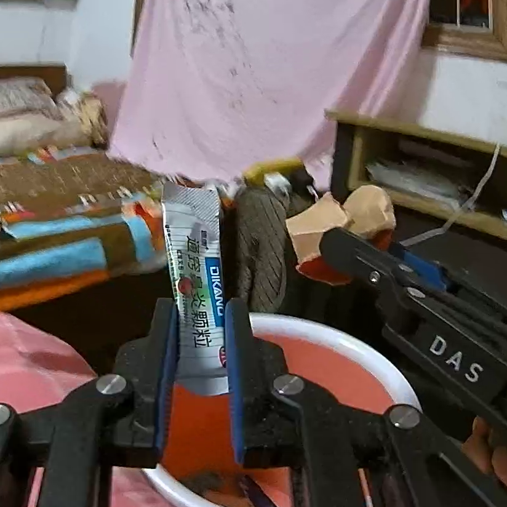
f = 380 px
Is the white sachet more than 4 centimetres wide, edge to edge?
No
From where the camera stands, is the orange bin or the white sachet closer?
The white sachet
